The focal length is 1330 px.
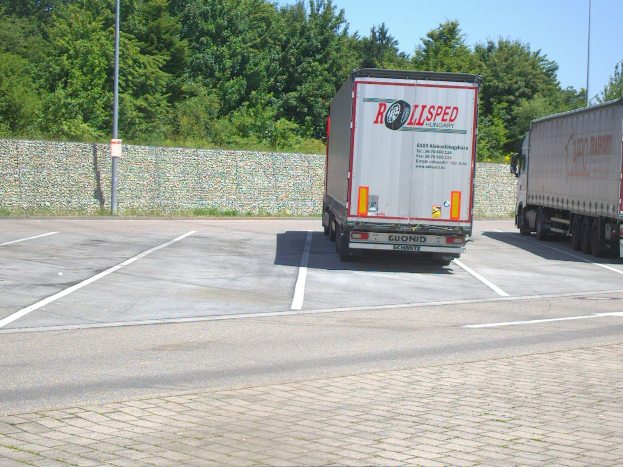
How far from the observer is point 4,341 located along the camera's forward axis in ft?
46.8

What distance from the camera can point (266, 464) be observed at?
23.4ft

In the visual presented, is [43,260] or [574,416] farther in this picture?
[43,260]

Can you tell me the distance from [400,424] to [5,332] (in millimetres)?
7904

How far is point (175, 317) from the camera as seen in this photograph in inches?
686

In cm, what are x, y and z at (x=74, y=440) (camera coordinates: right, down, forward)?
(-135, 117, 760)

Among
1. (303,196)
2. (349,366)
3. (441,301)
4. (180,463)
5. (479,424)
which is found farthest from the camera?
(303,196)

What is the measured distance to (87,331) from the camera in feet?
51.0

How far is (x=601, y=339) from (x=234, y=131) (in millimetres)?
41923

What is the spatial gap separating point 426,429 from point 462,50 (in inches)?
2460

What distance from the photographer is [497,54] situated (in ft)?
240

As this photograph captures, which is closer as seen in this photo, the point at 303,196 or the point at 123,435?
the point at 123,435

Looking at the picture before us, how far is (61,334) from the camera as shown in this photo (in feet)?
49.5

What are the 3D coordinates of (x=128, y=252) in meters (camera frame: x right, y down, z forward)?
(-3.94, 0.41, 28.82)

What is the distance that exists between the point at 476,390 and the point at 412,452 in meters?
2.44

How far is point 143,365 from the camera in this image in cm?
1216

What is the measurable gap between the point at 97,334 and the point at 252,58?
1706 inches

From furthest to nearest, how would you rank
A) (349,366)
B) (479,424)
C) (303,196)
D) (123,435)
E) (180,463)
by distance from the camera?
(303,196) → (349,366) → (479,424) → (123,435) → (180,463)

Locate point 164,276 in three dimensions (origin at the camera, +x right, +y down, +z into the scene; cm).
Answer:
(-257, 75, 2337)

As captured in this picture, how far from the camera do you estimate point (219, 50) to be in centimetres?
5676

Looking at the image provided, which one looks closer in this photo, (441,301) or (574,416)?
(574,416)

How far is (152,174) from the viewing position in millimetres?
49851

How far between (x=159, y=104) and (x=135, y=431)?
149 ft
